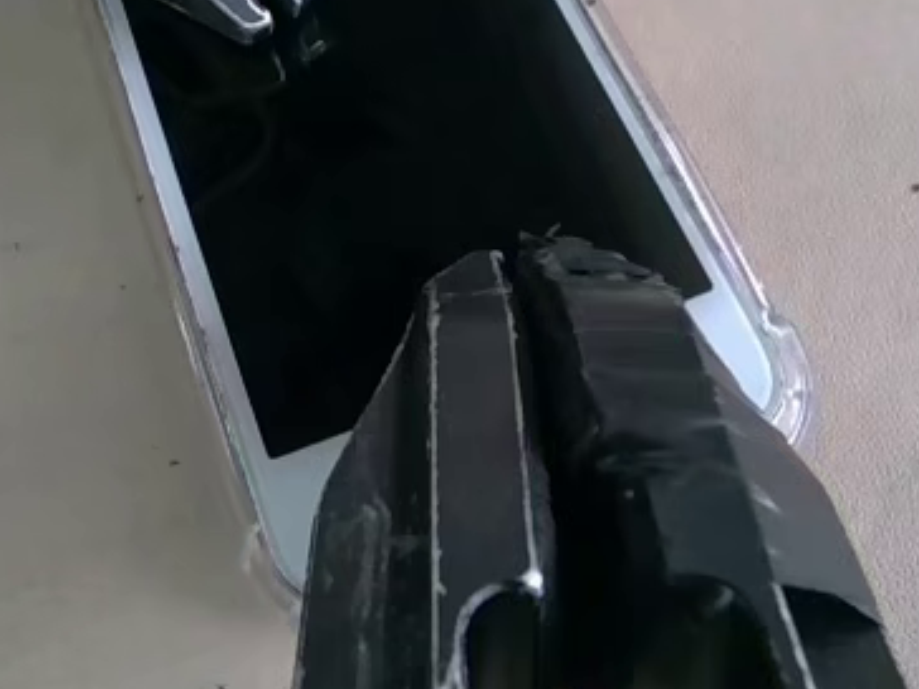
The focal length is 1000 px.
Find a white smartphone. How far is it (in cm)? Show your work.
Location: (468, 112)
Opposite edges: (147, 193), (616, 46)
Size in pixels = √((616 − 147)² + (193 − 46)²) = 491 px
True size ≈ 5.6 cm
Distance from the camera = focal length × true size ÷ size in pixels = 1000 × 5.6 ÷ 491 = 11.4 cm
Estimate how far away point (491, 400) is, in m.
0.066
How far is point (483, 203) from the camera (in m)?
0.107
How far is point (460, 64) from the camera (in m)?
0.114
